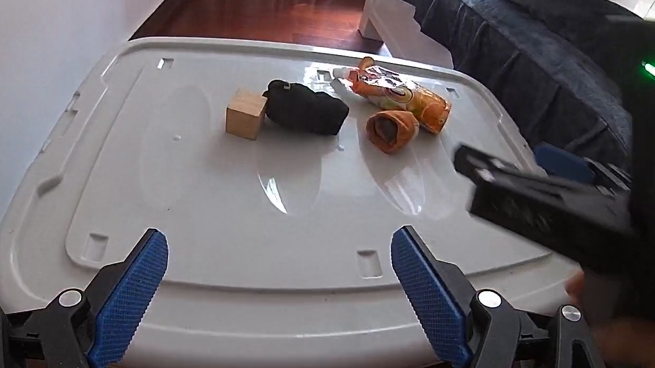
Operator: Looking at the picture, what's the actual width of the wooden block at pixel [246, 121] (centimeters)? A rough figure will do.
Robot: 4
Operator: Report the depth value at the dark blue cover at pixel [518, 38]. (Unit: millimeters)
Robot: 449
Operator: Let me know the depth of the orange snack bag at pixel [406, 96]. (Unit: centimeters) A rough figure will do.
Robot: 38
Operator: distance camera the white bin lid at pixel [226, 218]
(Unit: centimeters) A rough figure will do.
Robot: 27
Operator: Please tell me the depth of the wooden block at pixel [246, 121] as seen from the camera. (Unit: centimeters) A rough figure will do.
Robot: 33
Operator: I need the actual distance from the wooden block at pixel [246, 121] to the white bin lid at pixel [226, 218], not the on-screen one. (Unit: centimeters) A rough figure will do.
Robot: 11
